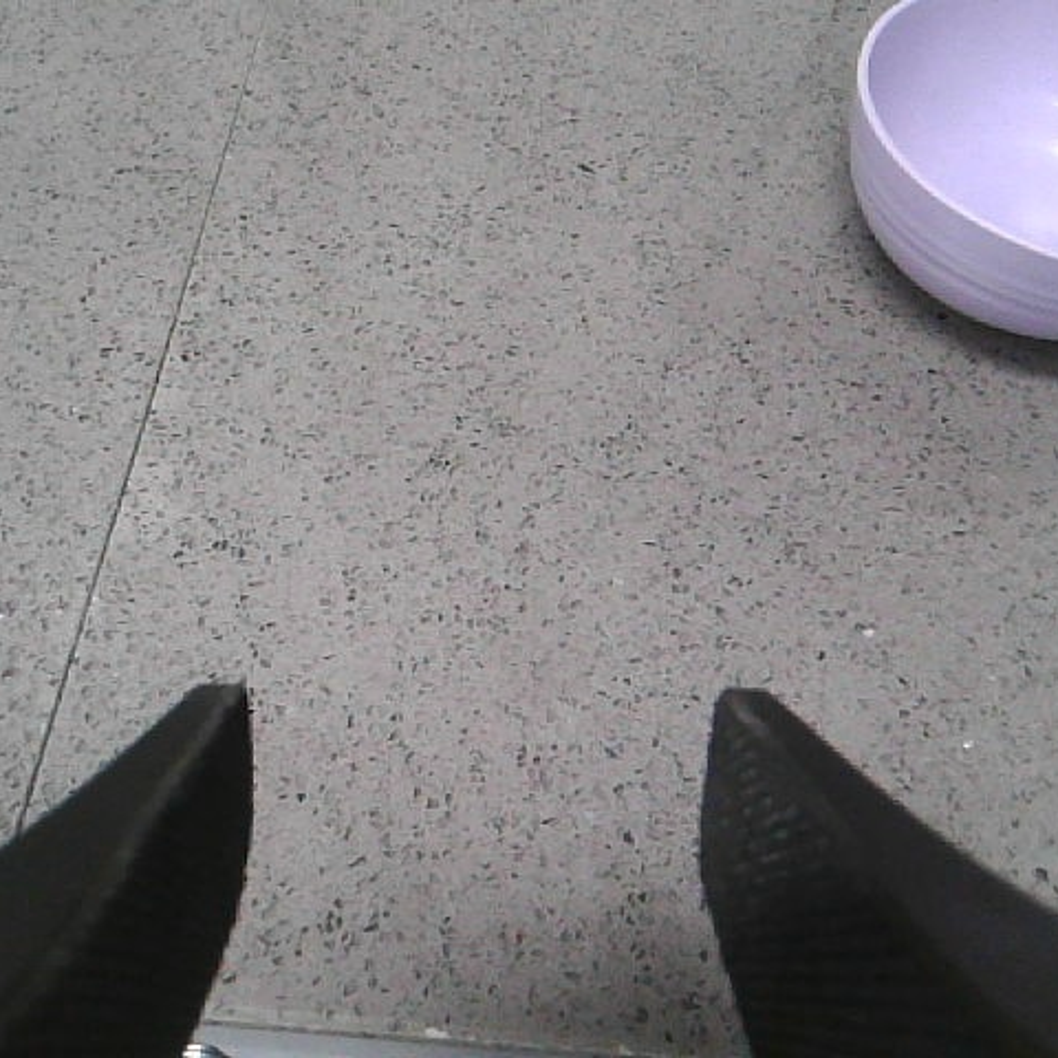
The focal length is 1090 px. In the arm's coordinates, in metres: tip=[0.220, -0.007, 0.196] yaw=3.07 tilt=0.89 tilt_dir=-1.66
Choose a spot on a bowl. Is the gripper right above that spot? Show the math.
Bowl: at (1023, 126)
Spot straight below the gripper: (455, 951)
Gap right in the picture ~ 0.186 m
Gap up in the picture ~ 0.260 m
Picture right, in the arm's axes = (cos(yaw), sin(yaw)) = (cos(3.07), sin(3.07)) = (-0.997, 0.072)
Picture up, in the arm's axes = (-sin(yaw), cos(yaw)) = (-0.072, -0.997)
Move = gap right * picture right + gap up * picture up = 0.186 * (-0.997, 0.072) + 0.260 * (-0.072, -0.997) = (-0.204, -0.246) m
Target = tip + move = (0.220, -0.007) + (-0.204, -0.246) = (0.016, -0.253) m
Length of the move = sqrt((-0.204)**2 + (-0.246)**2) = 0.320 m
Lined up (within 0.02 m)? 0.320 >= 0.02, so no
